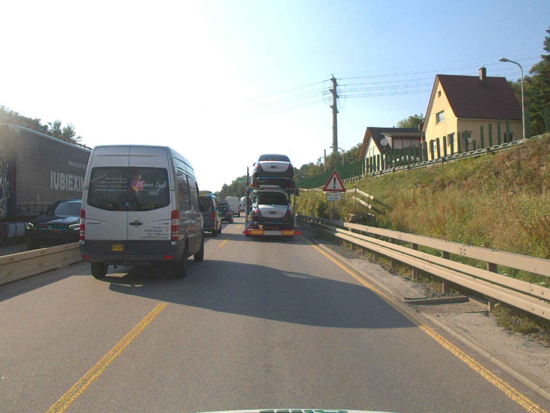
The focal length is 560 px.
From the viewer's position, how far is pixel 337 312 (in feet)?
26.6

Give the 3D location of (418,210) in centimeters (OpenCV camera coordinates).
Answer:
(571, 14, 2214)

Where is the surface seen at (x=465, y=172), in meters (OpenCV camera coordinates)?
(9.99, -1.69, 29.06)

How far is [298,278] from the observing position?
465 inches

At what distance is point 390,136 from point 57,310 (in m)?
69.9

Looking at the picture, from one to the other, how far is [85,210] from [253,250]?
9923 millimetres

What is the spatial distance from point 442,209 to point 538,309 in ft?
46.8

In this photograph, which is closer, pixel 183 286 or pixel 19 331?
pixel 19 331

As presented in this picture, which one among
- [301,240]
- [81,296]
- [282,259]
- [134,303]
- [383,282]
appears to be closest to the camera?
[134,303]

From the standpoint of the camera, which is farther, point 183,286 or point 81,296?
point 183,286

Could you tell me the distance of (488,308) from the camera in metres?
8.25

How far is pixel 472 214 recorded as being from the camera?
1707 centimetres

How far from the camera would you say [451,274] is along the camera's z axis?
28.5 ft

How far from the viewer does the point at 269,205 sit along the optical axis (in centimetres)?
2397

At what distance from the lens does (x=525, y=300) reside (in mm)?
6238

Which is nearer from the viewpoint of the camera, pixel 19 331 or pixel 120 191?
pixel 19 331

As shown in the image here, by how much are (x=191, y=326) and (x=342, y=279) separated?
5.20m

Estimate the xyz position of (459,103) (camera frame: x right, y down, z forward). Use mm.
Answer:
(19347, -10317, 58139)

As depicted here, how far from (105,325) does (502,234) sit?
10264 millimetres

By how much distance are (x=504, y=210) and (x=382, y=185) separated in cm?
2188

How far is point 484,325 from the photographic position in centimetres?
699

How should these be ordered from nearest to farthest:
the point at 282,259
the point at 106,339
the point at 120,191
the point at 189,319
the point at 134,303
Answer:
1. the point at 106,339
2. the point at 189,319
3. the point at 134,303
4. the point at 120,191
5. the point at 282,259

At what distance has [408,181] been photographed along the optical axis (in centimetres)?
3501
